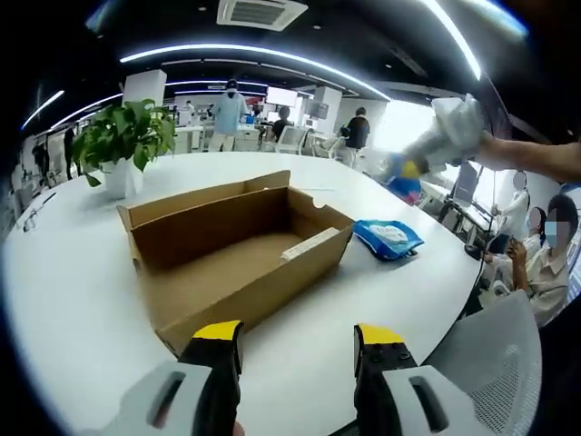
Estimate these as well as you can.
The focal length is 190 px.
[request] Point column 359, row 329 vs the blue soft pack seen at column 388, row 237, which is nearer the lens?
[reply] point column 359, row 329
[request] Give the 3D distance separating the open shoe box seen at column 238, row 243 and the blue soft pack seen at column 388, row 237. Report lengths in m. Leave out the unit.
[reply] 0.302
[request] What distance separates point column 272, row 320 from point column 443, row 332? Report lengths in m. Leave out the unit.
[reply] 0.288
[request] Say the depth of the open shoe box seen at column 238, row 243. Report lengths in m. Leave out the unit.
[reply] 0.329
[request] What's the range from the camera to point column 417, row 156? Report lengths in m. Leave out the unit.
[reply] 0.252
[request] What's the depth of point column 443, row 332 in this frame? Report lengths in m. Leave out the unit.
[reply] 0.228
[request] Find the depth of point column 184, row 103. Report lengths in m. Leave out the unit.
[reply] 4.018
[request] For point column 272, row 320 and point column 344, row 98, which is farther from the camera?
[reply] point column 344, row 98
